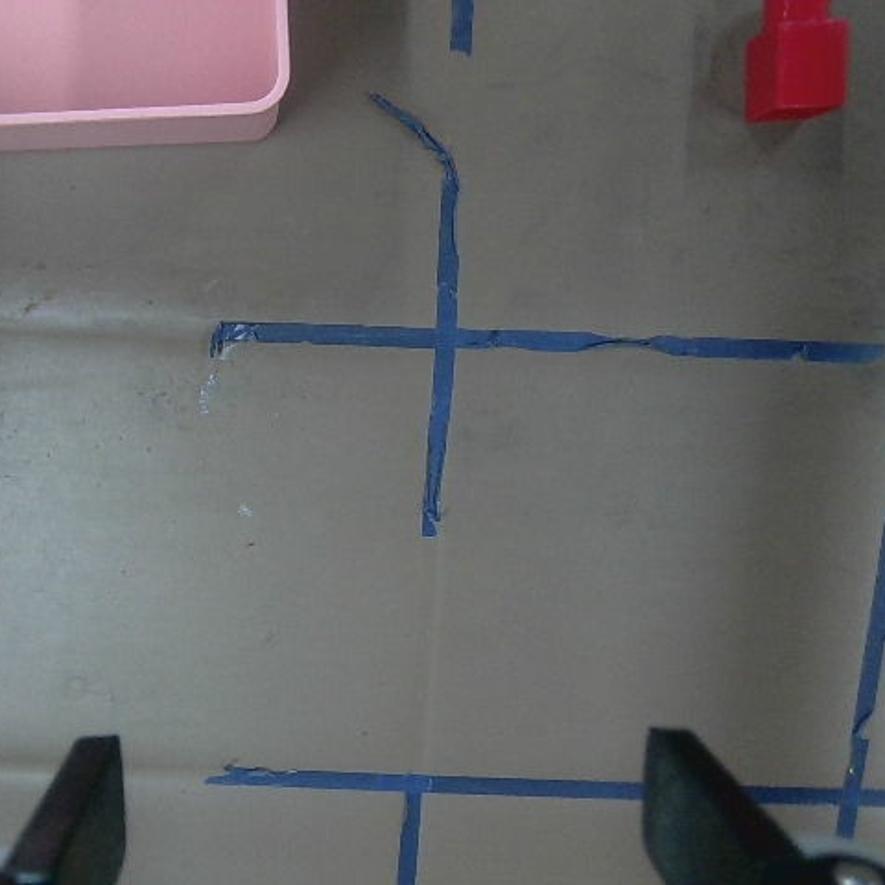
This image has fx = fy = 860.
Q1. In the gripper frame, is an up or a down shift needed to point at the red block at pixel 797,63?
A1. up

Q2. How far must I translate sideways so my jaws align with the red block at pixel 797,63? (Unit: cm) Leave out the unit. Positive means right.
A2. 20.1

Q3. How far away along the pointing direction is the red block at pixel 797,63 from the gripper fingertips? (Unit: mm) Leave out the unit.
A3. 242

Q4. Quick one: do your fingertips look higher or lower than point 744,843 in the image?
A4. higher

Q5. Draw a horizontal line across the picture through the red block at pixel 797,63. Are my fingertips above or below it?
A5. below

